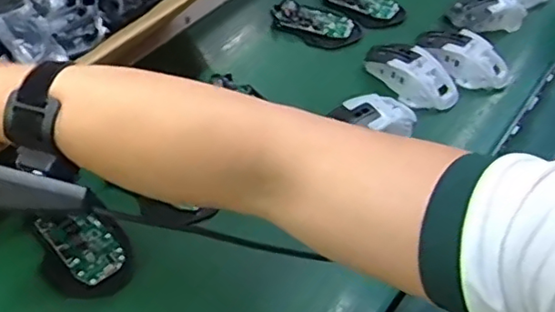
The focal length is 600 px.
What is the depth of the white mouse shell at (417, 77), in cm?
68.5
